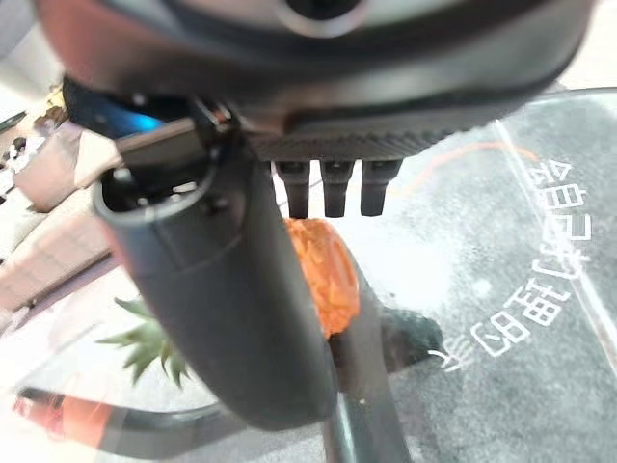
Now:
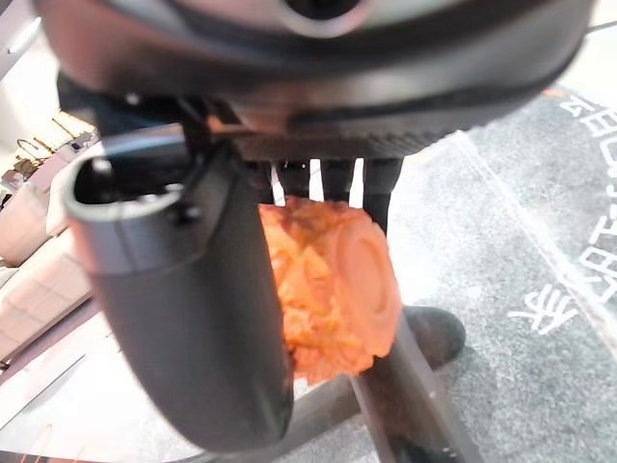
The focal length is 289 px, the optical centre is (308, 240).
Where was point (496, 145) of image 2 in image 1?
[464, 202]
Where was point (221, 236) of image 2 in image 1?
on the gripper
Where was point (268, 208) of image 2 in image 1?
hidden
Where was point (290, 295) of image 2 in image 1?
hidden
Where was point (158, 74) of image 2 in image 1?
on the gripper
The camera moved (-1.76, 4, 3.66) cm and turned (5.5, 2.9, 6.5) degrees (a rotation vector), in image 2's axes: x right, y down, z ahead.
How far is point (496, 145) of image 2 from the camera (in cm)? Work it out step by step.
Match in image 1: (464, 202)
Lens distortion: small
Without the rotation = (464, 202) rotated by (-5.5, -2.9, -6.5) degrees = (441, 215)
Parallax in y = 215 - 145 = 70 px
Pixels from centre = 215 - 240 = -25 px
Depth = (focal length * move down - pixels from centre * move ahead) / parallax = (289 * 4 - (-25) * 3.66) / 70 = (1156 - (-91.5)) / 70 = 1247.5 / 70 = 17.8 cm
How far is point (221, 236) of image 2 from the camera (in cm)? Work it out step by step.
Match in image 1: it moves with the camera, so can't triangulate
Estimated depth ≈ 4.7 cm
